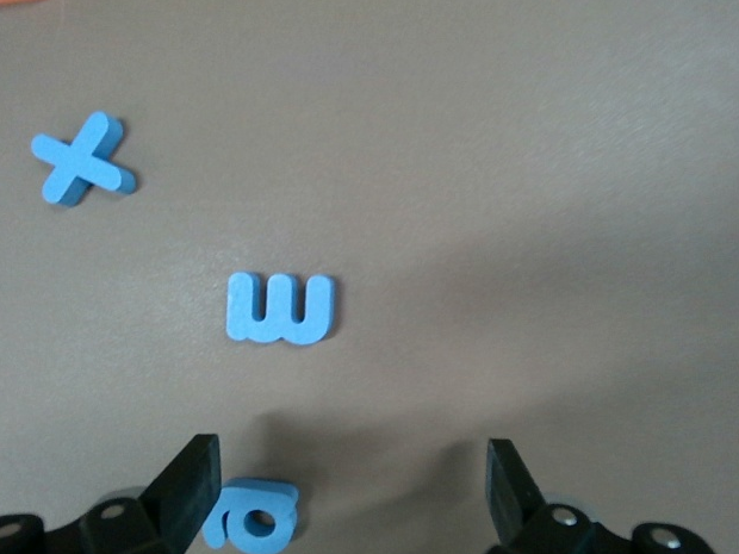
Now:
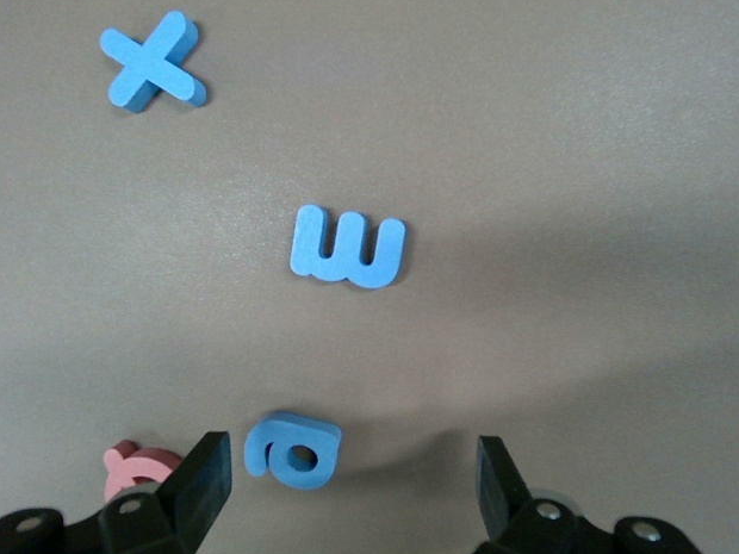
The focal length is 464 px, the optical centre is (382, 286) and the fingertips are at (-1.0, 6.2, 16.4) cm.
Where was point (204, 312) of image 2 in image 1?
[152, 388]
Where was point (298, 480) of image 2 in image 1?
[258, 547]
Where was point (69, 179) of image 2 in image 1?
[13, 275]
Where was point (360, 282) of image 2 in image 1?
[295, 340]
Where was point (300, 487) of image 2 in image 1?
out of view
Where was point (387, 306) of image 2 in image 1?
[327, 358]
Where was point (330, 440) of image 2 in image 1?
[286, 500]
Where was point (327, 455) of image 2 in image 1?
[284, 517]
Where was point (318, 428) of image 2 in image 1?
[273, 490]
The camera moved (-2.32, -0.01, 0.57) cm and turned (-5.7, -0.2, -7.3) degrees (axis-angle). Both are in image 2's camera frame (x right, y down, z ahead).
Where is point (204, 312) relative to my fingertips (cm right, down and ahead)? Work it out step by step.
Match in image 1: (152, 388)
Lens distortion: small
With the camera's turn undone = (152, 388) rotated by (5.7, 0.2, 7.3) degrees = (149, 311)
Disparity in x = 149 - 204 = -55 px
Pixels from centre = 149 - 382 = -233 px
Depth = (focal length * move right - pixels from centre * move ahead) / disparity = (464 * (-2.32) - (-233) * 0.57) / (-55) = (-1076.48 - (-132.81)) / (-55) = -943.67 / (-55) = 17.2 cm
Right of the camera = (x - centre x) * depth / focal length = (204 - 382) * 17.2 / 464 = -6.6 cm
Down from the camera = (y - centre y) * depth / focal length = (312 - 286) * 17.2 / 464 = 1.0 cm
Offset = (right, down, depth) - fingertips = (-6.6, 1.0, 17.2) - (-1.0, 6.2, 16.4) = (-5.6, -5.2, 0.8) cm
Would closing now pinch that exact spot? no
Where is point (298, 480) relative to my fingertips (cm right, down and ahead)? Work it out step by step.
Match in image 1: (258, 547)
Lens distortion: small
With the camera's turn undone = (258, 547) rotated by (5.7, 0.2, 7.3) degrees = (238, 473)
Disparity in x = 238 - 298 = -60 px
Pixels from centre = 238 - 382 = -144 px
Depth = (focal length * move right - pixels from centre * move ahead) / disparity = (464 * (-2.32) - (-144) * 0.57) / (-60) = (-1076.48 - (-82.08)) / (-60) = -994.4 / (-60) = 16.6 cm
Right of the camera = (x - centre x) * depth / focal length = (298 - 382) * 16.6 / 464 = -3.0 cm
Down from the camera = (y - centre y) * depth / focal length = (480 - 286) * 16.6 / 464 = 6.9 cm
Offset = (right, down, depth) - fingertips = (-3.0, 6.9, 16.6) - (-1.0, 6.2, 16.4) = (-2.0, 0.7, 0.2) cm
Would closing now pinch that exact spot? maybe
